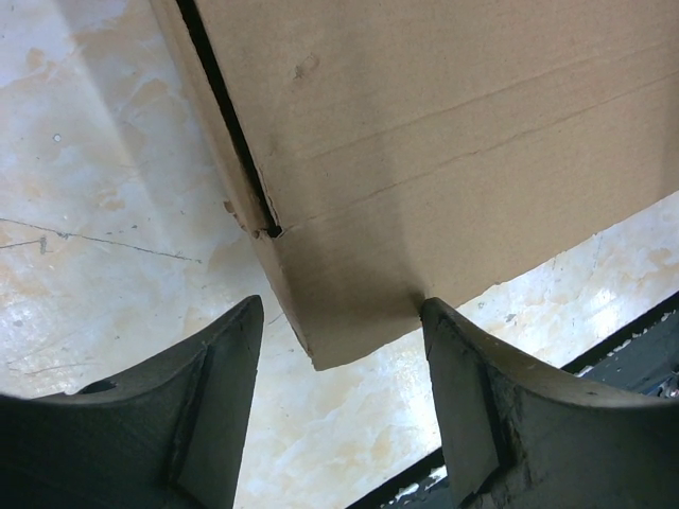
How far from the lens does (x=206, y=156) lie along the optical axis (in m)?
0.17

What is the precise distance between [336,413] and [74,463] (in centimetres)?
19.0

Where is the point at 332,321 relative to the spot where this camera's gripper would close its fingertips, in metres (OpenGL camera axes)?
(-0.005, -0.004, 0.006)

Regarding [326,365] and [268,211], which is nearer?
[268,211]

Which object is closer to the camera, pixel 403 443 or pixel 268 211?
pixel 268 211

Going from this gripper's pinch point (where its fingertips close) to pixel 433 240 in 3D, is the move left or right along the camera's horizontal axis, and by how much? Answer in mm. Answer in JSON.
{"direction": "right", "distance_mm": 30}

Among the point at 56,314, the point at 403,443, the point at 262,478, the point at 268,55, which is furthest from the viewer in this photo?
the point at 403,443

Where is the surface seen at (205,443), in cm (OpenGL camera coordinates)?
(-3.0, -4.1, -8.9)

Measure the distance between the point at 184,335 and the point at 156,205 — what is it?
0.194ft

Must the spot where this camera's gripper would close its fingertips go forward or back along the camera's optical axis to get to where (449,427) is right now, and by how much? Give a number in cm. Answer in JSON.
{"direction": "back", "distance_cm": 3.5}

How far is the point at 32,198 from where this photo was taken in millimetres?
149

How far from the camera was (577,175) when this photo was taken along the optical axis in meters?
0.16

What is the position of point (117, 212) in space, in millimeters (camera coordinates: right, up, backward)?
(-89, 17, -161)

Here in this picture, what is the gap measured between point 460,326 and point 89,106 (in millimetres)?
149

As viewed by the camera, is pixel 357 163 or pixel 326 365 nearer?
pixel 357 163

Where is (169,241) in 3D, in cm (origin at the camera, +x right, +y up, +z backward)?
(-7.3, 0.6, -17.2)

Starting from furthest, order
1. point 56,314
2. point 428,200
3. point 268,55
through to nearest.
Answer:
point 56,314
point 428,200
point 268,55

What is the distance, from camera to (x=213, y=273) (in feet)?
0.60

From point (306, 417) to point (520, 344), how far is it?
0.491 feet

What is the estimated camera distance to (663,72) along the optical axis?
164 mm

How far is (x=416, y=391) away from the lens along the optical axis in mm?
249

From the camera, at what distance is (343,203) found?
13.0 cm

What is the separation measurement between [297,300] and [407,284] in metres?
0.04

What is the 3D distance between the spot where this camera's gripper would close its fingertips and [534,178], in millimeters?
85

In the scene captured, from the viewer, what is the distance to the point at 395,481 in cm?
26.3

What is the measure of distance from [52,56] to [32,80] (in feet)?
0.04

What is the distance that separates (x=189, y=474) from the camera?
80 mm
